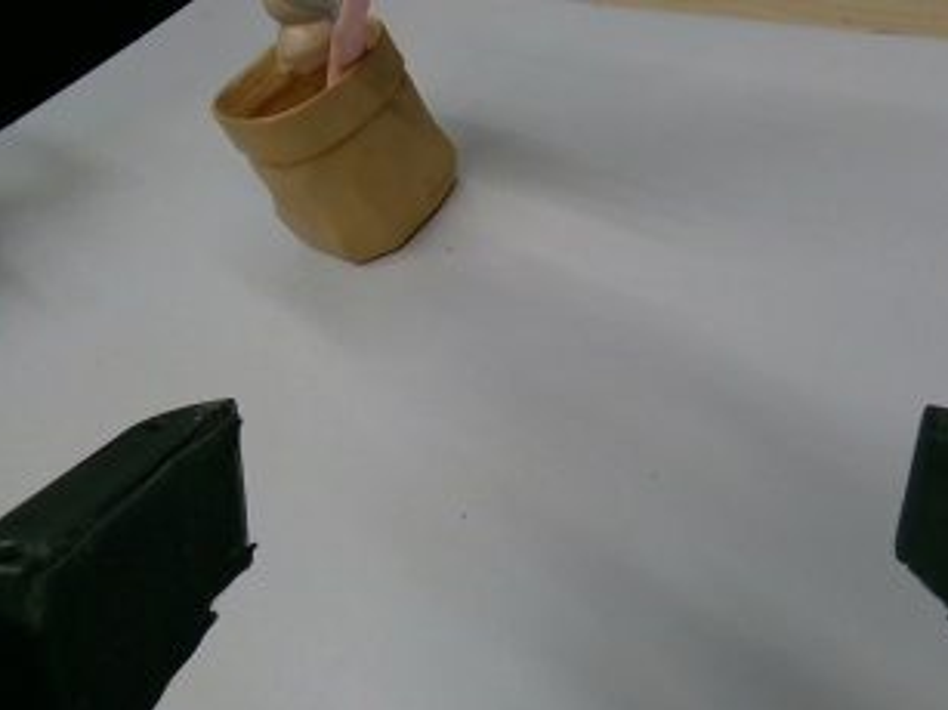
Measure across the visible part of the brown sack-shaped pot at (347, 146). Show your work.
Real span ≈ 8.5 cm
Opposite edges: (301, 74), (406, 238)
Span in pixels = √((406 − 301)² + (238 − 74)²) = 195 px
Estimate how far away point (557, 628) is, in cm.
18.5
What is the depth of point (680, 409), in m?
0.21
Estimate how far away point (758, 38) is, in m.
0.33
